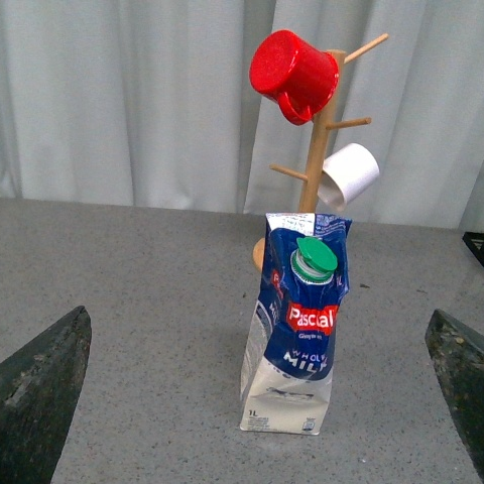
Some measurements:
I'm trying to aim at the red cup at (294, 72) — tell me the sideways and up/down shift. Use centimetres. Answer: right: 6.5 and up: 2.0
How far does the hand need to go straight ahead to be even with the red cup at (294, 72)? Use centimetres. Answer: 34.7
